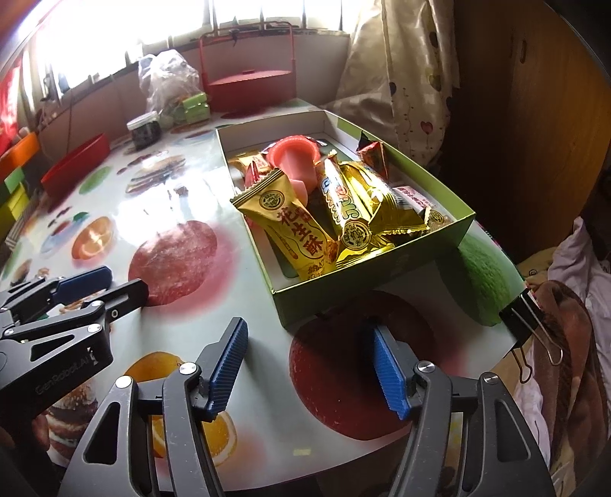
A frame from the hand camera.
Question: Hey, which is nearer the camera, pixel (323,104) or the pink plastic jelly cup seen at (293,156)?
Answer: The pink plastic jelly cup seen at (293,156)

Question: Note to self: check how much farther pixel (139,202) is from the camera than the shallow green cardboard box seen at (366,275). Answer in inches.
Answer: Around 3.8 inches

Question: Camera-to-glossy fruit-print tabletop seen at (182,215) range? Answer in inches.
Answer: Around 7.6 inches

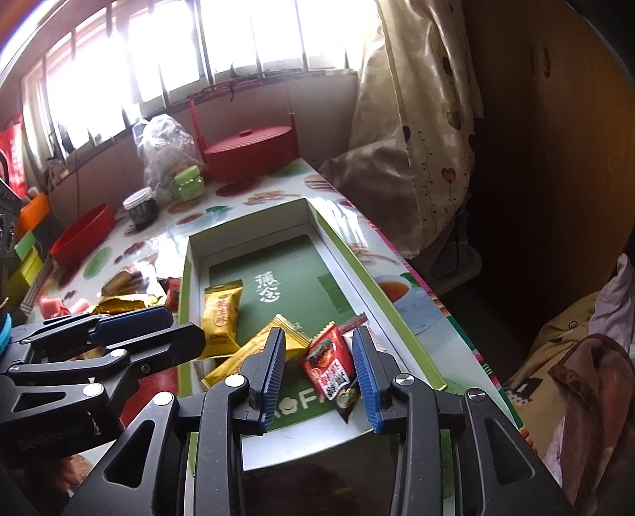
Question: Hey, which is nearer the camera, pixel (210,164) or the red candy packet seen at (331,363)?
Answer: The red candy packet seen at (331,363)

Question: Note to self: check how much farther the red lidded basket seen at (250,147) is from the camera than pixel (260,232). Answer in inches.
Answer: Around 5.7 inches

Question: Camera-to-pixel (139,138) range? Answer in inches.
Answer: Around 15.8 inches

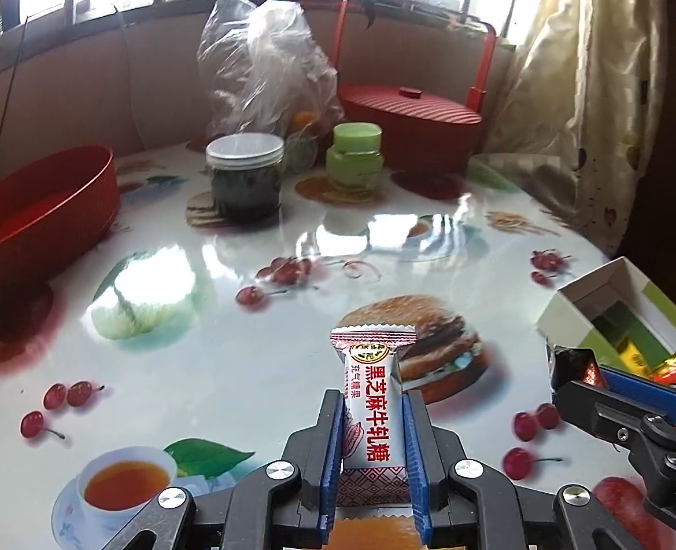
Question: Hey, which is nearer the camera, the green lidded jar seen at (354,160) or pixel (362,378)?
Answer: Pixel (362,378)

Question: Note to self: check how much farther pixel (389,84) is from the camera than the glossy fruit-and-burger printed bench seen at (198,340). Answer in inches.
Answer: Around 14.3 inches

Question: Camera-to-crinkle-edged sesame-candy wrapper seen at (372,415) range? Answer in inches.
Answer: Around 4.1 inches

